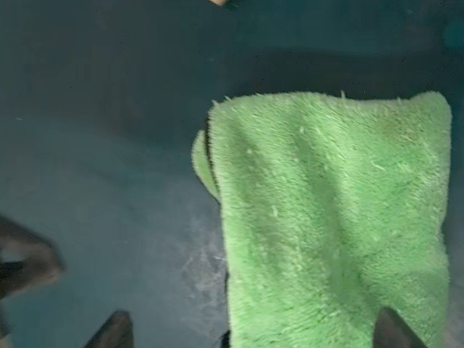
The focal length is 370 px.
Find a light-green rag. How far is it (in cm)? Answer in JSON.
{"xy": [324, 172], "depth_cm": 17.8}
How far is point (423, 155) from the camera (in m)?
0.168
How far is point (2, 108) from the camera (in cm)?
36.1
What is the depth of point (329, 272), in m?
0.167
